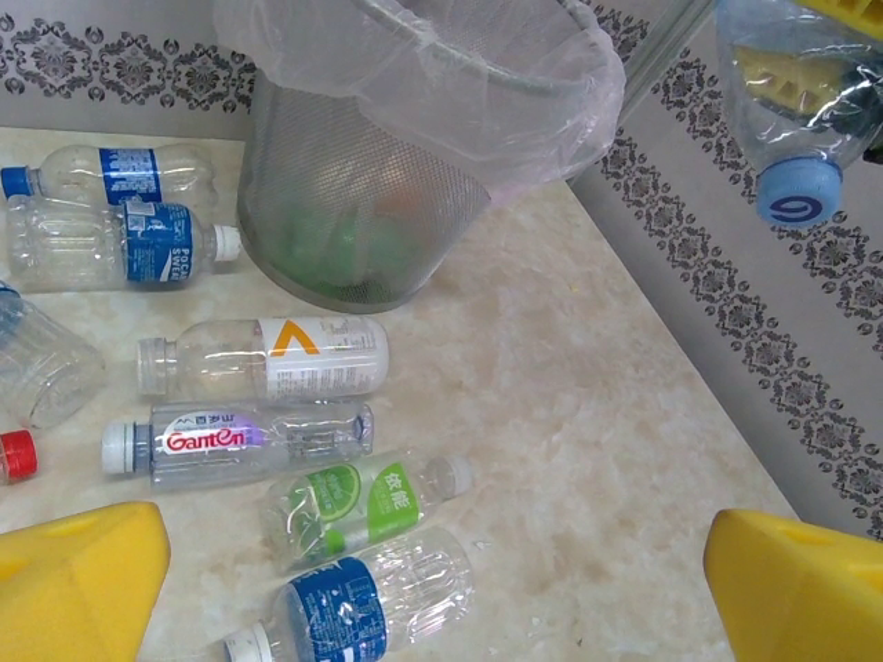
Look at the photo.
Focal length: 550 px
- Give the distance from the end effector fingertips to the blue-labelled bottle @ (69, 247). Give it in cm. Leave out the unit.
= 42.0
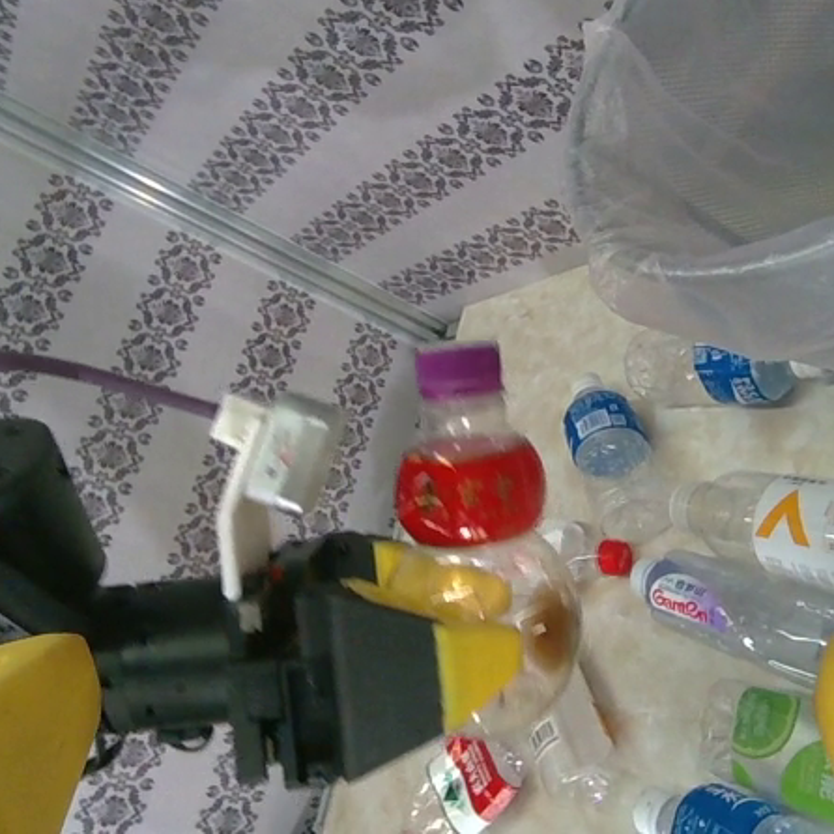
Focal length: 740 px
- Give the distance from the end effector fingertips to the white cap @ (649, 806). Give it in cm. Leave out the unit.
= 44.8
